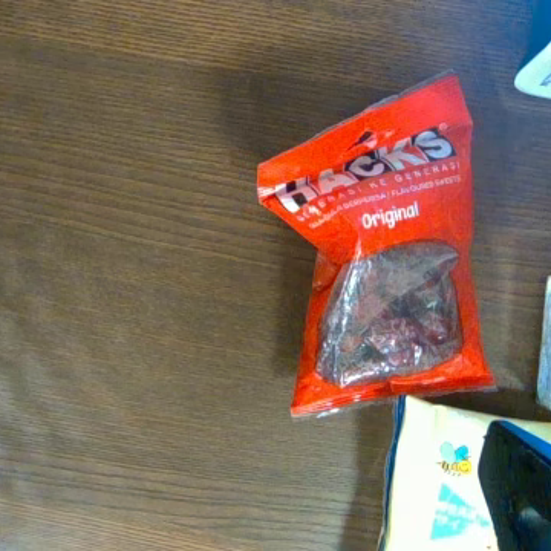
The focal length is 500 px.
Looking down the gripper's axis, the fingertips are behind the red bag near (384, 251) by 0.139 metres.
To reach the red bag near (384, 251), the hand has to go right.
